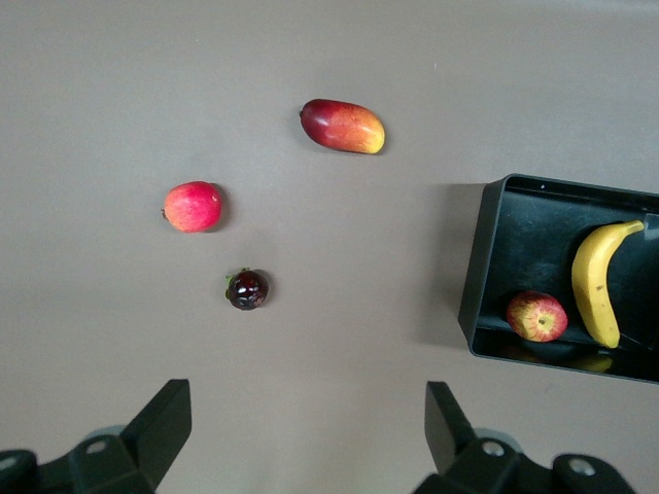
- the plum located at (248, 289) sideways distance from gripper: 114 mm to the left.
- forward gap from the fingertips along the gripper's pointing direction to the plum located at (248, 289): 422 mm.
